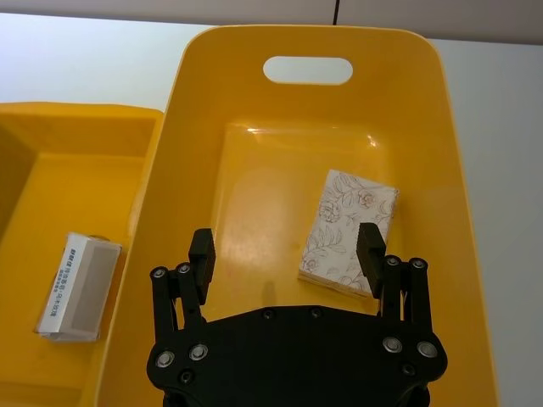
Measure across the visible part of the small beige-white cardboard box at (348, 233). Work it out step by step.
True size ~ 10.2 cm
Opposite edges: (333, 287), (364, 178)
Apparent size = sqrt((364 - 333)**2 + (287 - 178)**2) = 113 px
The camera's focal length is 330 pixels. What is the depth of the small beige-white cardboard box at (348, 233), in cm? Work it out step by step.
Distance = focal length * true size / apparent size = 330 * 10.2 / 113 = 29.8 cm
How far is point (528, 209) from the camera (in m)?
0.319
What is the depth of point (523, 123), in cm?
35.8
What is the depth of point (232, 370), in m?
0.102
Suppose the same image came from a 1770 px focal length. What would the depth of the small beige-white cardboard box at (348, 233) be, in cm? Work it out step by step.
Distance = focal length * true size / apparent size = 1770 * 10.2 / 113 = 159.8 cm
